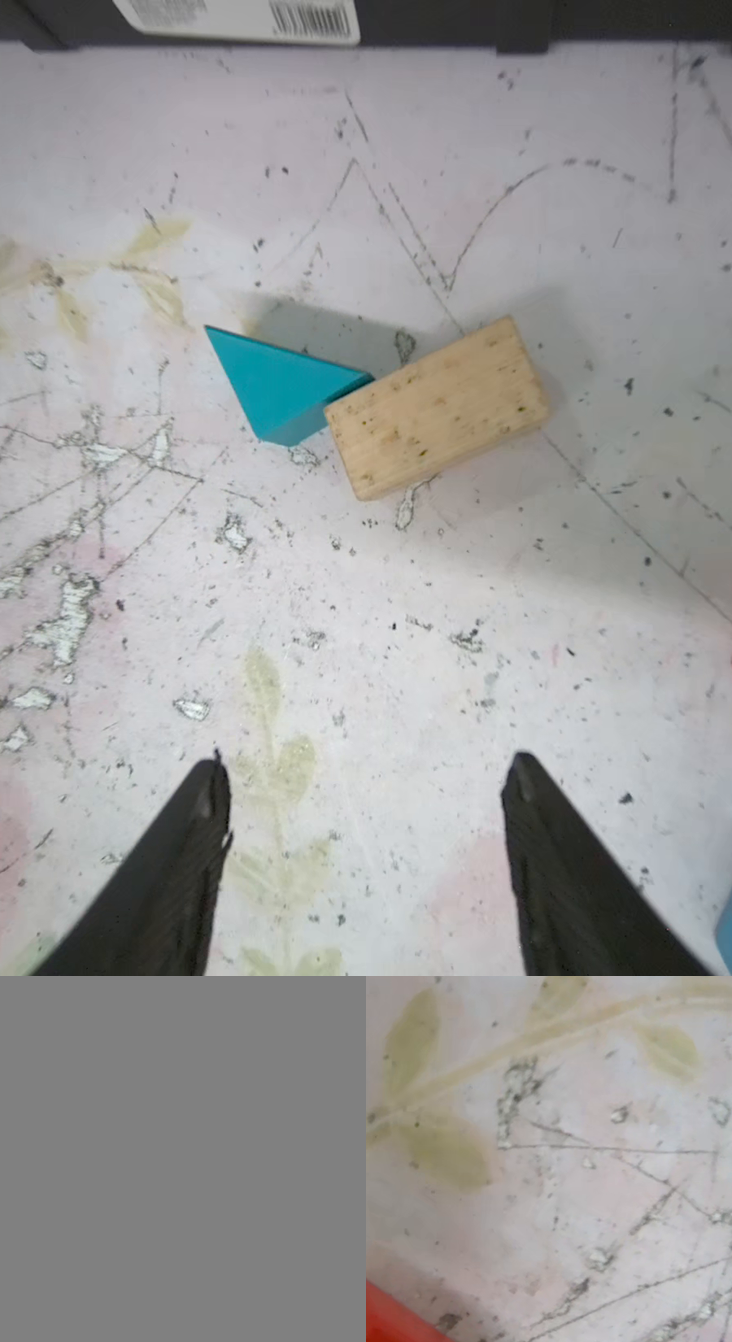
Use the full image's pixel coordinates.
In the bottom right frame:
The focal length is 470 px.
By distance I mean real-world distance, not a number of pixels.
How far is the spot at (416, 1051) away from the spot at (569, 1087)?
0.046 meters

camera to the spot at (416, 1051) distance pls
0.119 meters

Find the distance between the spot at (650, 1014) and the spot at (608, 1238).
0.064 meters

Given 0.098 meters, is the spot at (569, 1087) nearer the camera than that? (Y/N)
N

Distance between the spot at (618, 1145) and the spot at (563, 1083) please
0.027 meters

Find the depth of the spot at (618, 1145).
0.155 meters

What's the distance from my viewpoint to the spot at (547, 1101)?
0.140 meters

